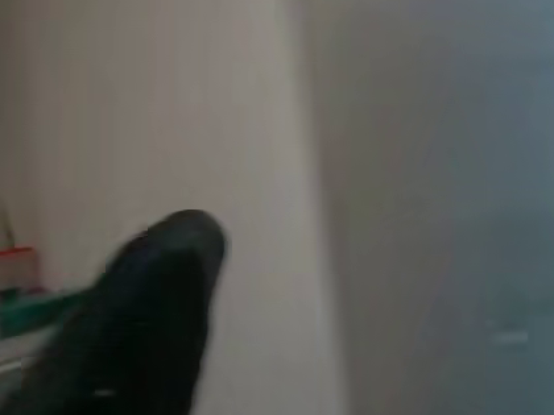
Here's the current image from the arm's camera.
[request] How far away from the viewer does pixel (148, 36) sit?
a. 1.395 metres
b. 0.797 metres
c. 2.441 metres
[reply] b
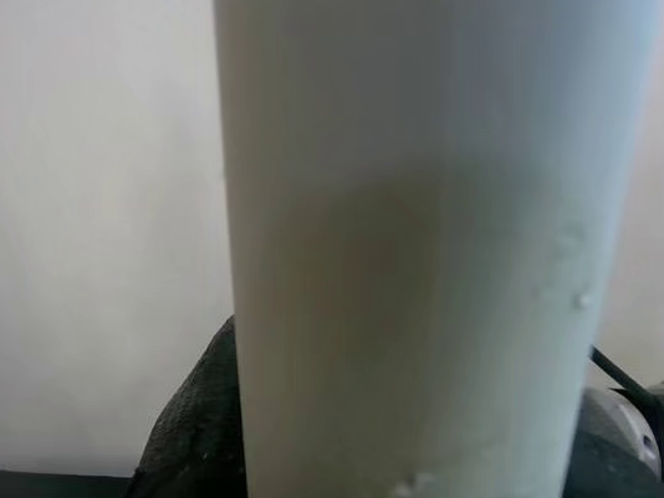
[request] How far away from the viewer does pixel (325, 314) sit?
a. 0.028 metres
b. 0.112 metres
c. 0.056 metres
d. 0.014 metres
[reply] c
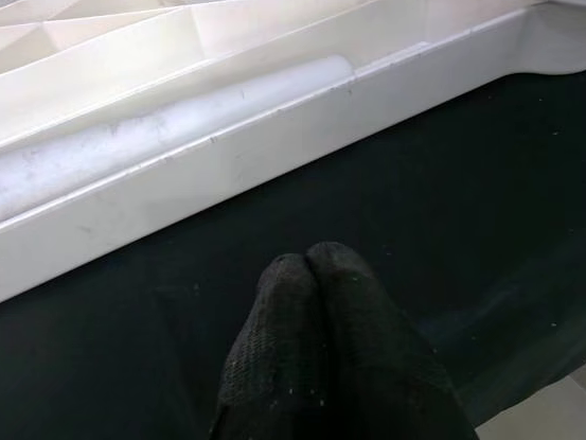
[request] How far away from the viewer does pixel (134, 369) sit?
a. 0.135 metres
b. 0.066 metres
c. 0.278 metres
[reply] a
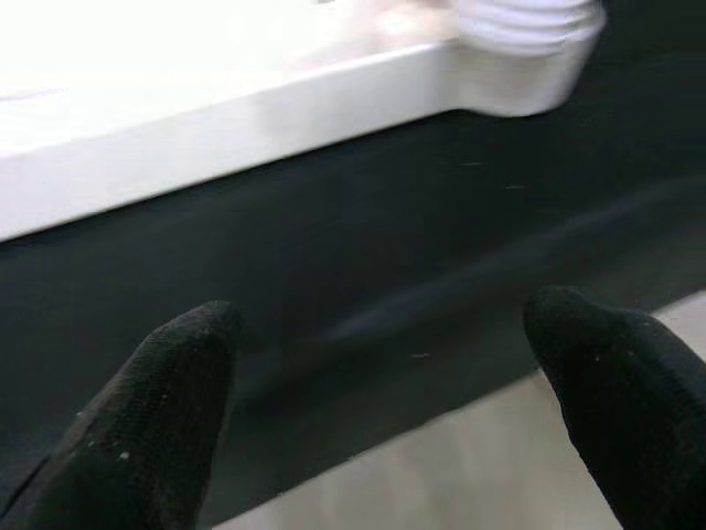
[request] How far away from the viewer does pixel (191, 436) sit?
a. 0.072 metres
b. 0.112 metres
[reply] a
